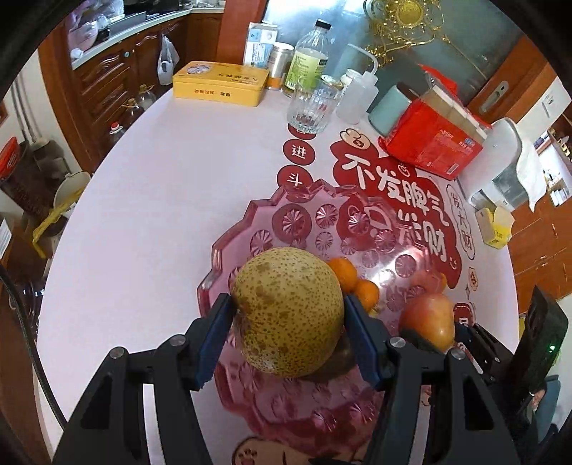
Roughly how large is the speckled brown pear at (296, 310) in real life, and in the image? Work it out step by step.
Physical size ≈ 5.4 cm
Opposite edges: (236, 317), (343, 306)
Size in pixels = √((343 − 236)² + (317 − 306)²) = 108 px
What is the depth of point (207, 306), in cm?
15.5
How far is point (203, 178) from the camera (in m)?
0.28
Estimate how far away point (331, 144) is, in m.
0.38
